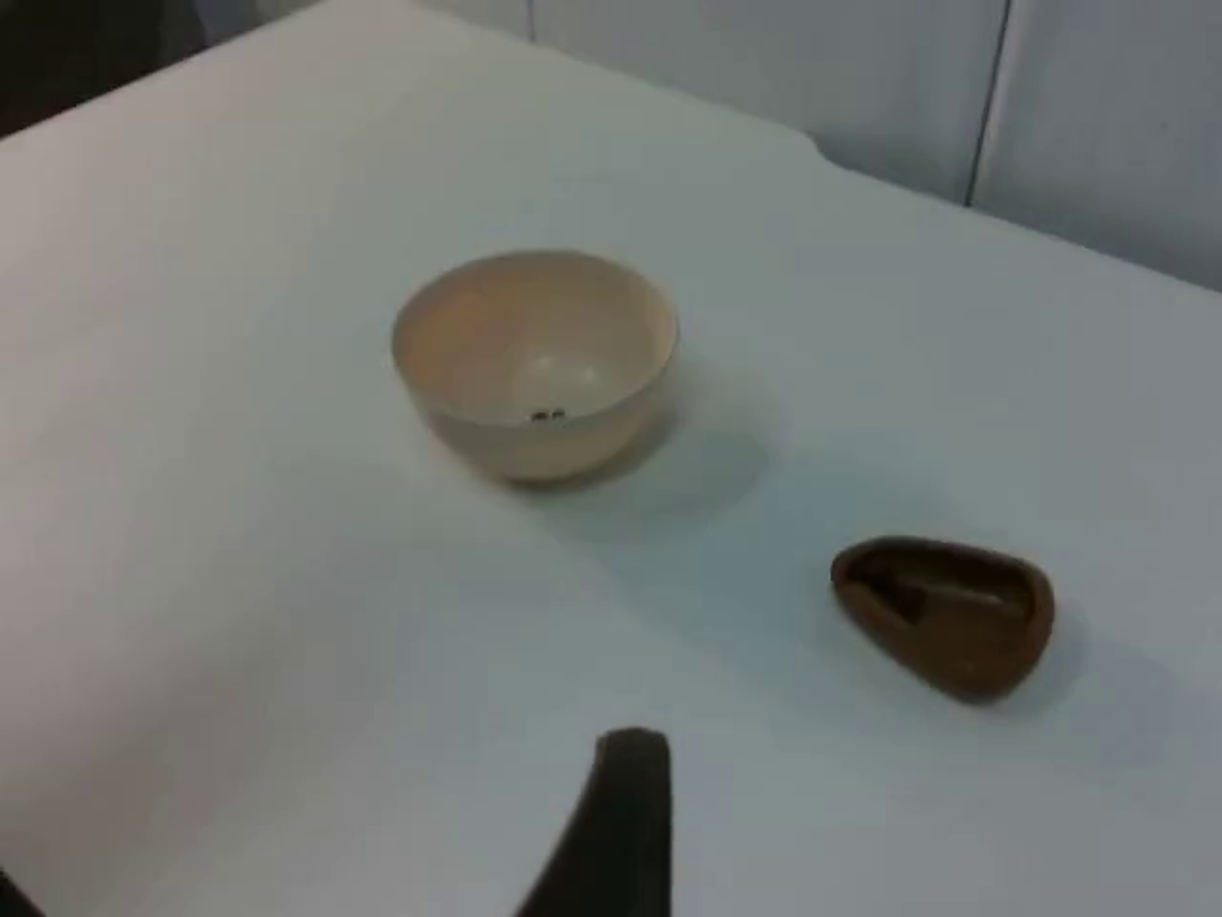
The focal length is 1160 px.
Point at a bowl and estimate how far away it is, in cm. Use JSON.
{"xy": [501, 344], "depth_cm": 64.5}
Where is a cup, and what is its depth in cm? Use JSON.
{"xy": [946, 612], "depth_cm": 52.1}
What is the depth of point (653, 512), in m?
0.582
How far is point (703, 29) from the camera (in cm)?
86.1
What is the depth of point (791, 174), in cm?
82.5
